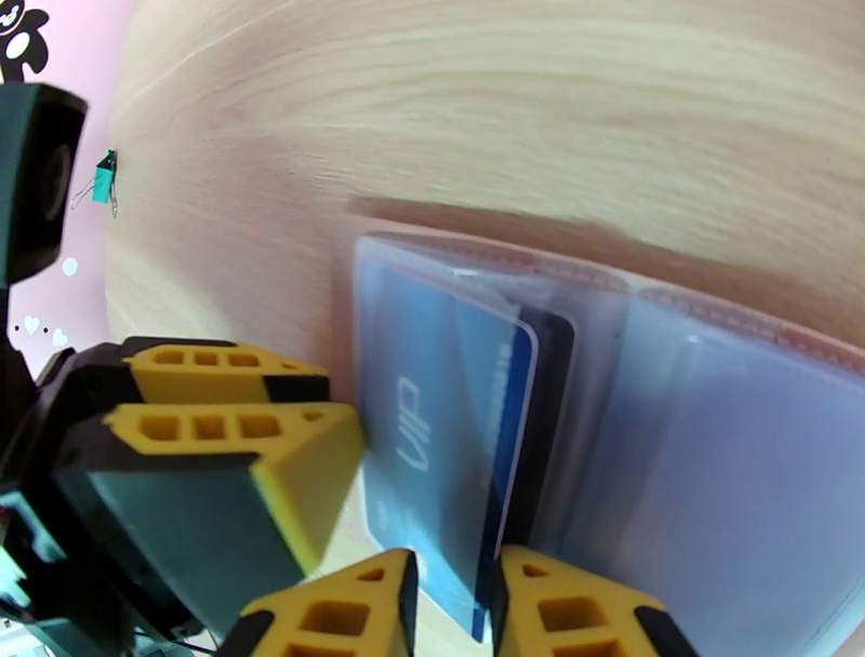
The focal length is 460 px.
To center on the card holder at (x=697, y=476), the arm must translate right.
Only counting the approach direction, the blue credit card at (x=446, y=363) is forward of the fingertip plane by 0.6in.
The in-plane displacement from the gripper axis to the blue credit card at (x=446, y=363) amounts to 0.1in left and 1.6in up.
